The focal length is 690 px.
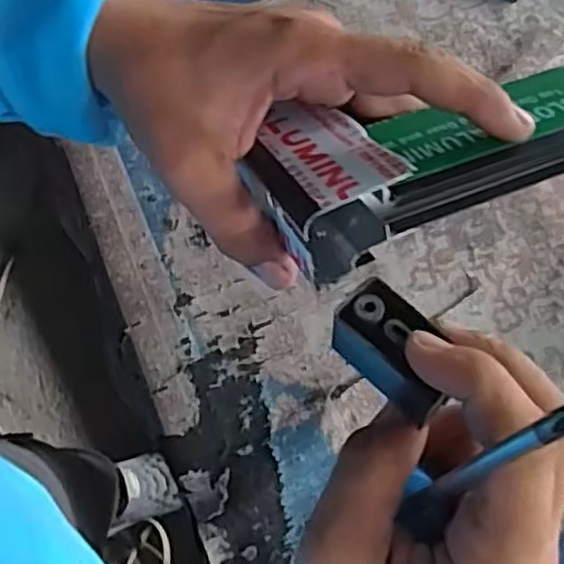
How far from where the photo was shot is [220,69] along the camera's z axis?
238 millimetres

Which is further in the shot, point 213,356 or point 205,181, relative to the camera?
point 213,356

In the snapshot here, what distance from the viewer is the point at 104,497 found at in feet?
2.723

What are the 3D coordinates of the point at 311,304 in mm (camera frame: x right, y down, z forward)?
(29, 22, 685)

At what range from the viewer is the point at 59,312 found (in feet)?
4.898

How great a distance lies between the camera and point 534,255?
0.715 metres

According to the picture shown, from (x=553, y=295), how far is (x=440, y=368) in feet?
1.802

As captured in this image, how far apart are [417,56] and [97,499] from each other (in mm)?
720

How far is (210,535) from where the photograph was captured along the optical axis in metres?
0.577

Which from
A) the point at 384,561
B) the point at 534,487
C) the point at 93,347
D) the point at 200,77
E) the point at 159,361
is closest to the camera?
the point at 534,487

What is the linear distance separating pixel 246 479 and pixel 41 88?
0.412 meters

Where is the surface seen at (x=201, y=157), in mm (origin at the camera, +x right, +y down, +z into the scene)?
(-28, -43, 240)

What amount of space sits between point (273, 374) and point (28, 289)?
3.367ft

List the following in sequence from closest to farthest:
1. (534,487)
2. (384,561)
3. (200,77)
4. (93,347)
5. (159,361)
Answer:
(534,487) → (384,561) → (200,77) → (159,361) → (93,347)

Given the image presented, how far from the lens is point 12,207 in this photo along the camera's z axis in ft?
5.454

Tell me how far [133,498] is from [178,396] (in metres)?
0.689

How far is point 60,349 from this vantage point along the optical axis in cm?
146.6

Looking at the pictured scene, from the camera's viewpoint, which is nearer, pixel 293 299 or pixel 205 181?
pixel 205 181

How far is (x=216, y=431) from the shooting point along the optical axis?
0.625 meters

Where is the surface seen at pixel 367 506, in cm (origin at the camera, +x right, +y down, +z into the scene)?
(2.5, 6.6, 21.1)

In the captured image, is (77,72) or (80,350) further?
(80,350)

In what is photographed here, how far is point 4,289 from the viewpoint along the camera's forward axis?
1520mm

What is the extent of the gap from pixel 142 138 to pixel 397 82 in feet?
0.299
